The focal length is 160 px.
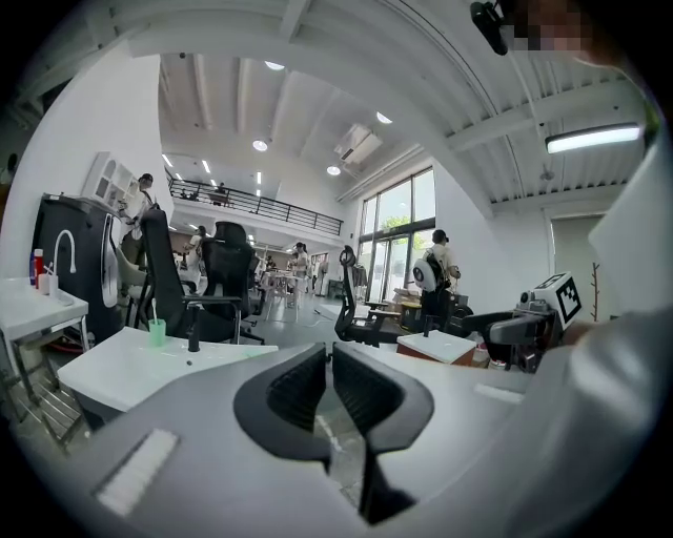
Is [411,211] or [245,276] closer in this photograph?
[245,276]

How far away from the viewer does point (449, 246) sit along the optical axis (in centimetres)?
298.5

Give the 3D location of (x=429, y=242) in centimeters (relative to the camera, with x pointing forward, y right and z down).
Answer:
(377.1, 255.0, -63.0)

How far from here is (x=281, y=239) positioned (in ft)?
20.250

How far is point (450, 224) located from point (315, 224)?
4.967 m

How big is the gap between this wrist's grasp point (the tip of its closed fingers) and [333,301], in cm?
569.5

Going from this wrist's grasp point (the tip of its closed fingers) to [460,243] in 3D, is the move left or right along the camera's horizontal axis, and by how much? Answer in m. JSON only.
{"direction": "right", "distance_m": 2.653}

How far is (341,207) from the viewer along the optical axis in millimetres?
6990

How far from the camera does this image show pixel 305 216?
6379 millimetres

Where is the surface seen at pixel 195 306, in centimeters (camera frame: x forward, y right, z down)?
(46.4, -50.3, 14.8)

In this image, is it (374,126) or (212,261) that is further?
(374,126)

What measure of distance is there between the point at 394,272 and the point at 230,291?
4.464m

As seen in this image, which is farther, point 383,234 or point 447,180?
point 383,234

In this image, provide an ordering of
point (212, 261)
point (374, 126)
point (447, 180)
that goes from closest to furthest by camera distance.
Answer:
point (212, 261) → point (447, 180) → point (374, 126)

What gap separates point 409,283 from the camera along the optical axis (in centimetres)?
407.8

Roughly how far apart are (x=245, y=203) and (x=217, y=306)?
17.951 ft

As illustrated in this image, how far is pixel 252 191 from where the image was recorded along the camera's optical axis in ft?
17.843

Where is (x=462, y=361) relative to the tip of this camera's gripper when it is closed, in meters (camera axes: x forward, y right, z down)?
(0.702, 0.884, 0.609)

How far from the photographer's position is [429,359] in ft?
2.661

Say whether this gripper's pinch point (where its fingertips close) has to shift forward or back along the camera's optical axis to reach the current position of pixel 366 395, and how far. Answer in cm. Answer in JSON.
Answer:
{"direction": "back", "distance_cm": 4.4}

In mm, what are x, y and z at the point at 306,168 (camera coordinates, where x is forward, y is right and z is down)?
(5972, -1087, -4081)

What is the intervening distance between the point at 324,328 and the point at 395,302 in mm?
2057

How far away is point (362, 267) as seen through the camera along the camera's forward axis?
5.517 metres

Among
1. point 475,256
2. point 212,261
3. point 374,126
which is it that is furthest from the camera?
point 374,126

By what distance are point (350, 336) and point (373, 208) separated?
5.706 meters

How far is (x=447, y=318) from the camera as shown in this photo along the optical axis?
193.5cm

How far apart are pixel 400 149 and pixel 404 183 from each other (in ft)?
3.657
